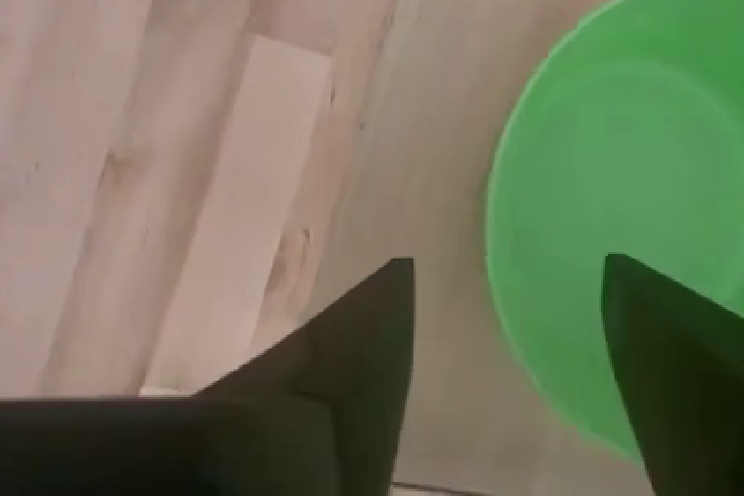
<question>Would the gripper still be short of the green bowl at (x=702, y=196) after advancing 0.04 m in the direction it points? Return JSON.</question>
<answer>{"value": true}</answer>
